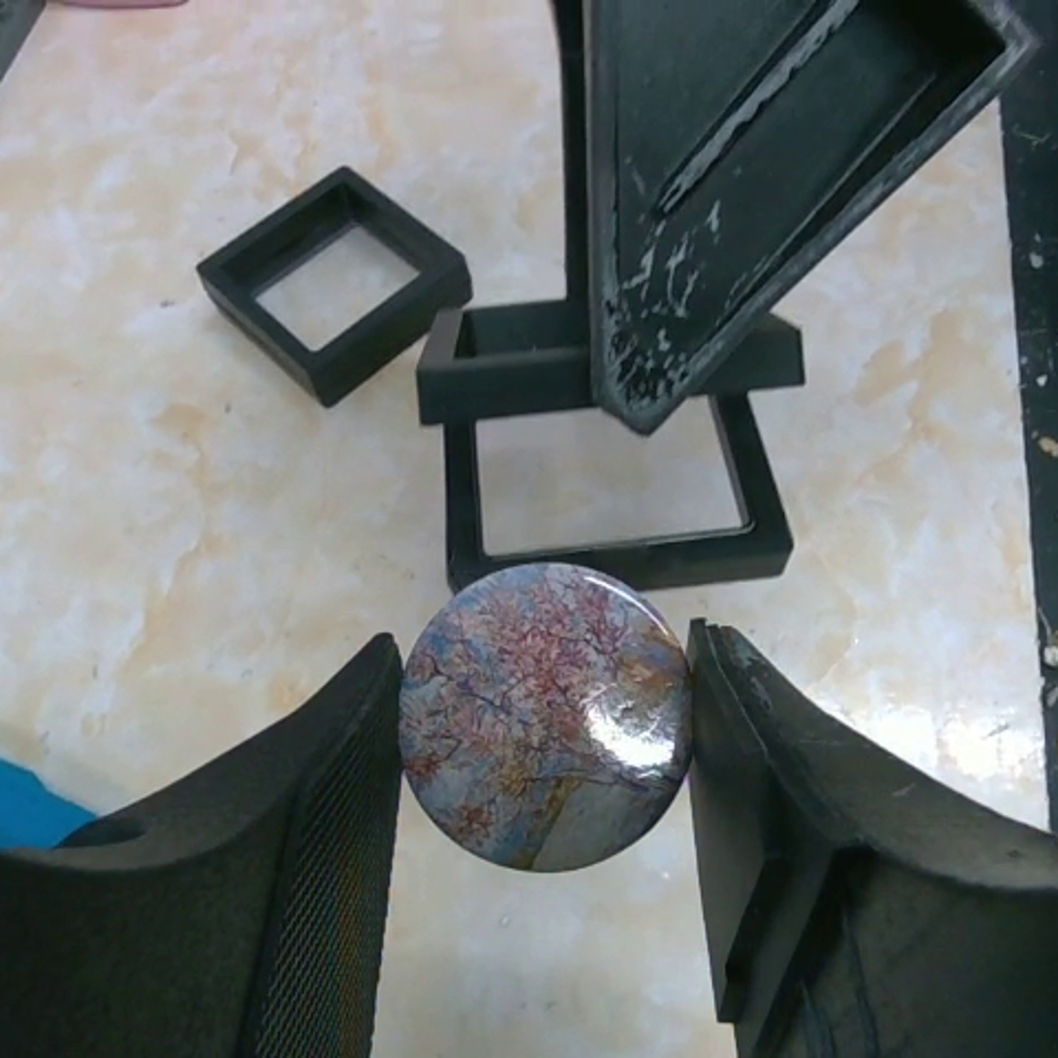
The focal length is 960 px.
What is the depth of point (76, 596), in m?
0.297
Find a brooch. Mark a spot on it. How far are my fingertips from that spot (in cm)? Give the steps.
Where the fingertips would meet: at (559, 653), depth ~ 14.9 cm
Brooch: at (547, 717), depth ~ 13.3 cm
Forward = object depth - fingertip depth = 13.3 - 14.9 = -1.6 cm
Right of the fingertips ~ -0.2 cm
Down from the fingertips ~ 0.7 cm
Distance = sqrt(forward**2 + right**2 + down**2) = sqrt((-1.6)**2 + (-0.2)**2 + 0.7**2) = 1.8 cm
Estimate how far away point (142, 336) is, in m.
0.348
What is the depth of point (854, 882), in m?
0.068
